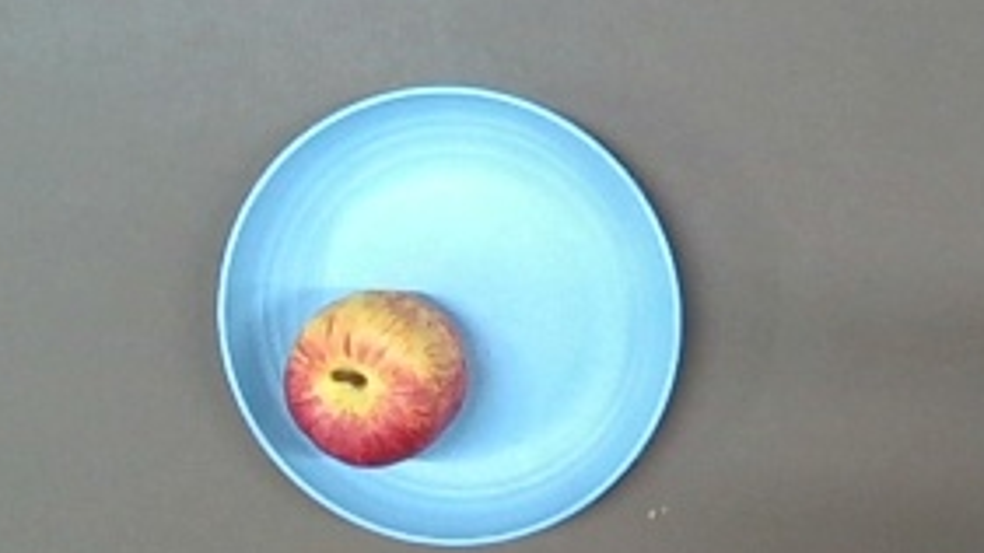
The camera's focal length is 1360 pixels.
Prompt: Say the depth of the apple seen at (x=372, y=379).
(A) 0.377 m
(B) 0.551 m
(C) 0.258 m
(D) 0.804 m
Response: (B) 0.551 m

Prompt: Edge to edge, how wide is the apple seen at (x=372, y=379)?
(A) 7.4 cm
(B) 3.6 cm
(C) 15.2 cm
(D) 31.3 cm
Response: (A) 7.4 cm

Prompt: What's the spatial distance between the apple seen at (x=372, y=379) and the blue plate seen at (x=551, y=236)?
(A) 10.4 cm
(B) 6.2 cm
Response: (A) 10.4 cm

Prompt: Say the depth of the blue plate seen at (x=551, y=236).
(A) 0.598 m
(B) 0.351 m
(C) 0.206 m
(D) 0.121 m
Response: (A) 0.598 m

